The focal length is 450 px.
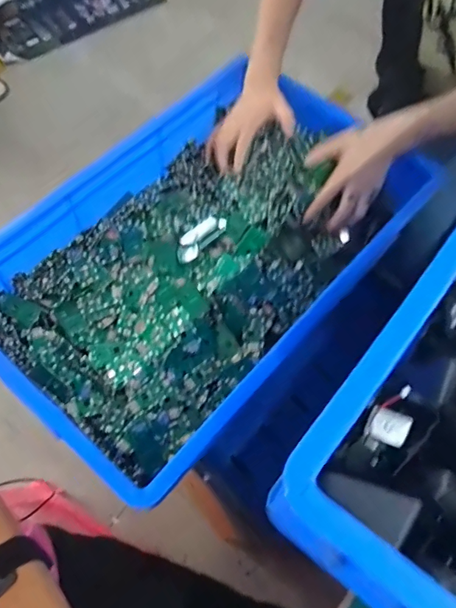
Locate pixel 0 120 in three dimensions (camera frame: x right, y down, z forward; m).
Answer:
(-0.748, -0.587, 1.449)

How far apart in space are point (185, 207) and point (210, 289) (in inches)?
6.08

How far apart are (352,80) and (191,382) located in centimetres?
128.1

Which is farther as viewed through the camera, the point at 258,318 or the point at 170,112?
the point at 170,112

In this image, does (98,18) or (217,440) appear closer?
(217,440)

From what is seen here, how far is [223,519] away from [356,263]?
0.670 metres

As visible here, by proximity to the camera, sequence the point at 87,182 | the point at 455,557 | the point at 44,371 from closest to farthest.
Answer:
1. the point at 455,557
2. the point at 44,371
3. the point at 87,182

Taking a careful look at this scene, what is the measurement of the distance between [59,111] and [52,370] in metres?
1.235

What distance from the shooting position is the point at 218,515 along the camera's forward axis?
984mm

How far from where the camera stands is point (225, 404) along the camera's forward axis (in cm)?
50.4

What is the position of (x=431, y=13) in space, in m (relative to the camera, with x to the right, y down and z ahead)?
(0.295, -0.426, 0.747)

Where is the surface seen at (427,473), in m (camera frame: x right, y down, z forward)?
(0.133, 0.117, 0.307)

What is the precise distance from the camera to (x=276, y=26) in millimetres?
733

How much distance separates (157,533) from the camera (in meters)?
0.967

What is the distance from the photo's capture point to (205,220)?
0.706 meters

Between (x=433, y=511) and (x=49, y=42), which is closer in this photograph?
(x=433, y=511)

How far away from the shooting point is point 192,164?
2.574 feet

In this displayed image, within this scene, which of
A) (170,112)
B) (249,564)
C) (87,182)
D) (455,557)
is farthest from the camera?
(249,564)

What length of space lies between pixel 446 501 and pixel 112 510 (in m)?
0.874

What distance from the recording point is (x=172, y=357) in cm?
61.1

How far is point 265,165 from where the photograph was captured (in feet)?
2.377

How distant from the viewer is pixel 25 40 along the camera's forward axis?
1.743 metres

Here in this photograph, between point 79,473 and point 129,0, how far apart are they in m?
1.848
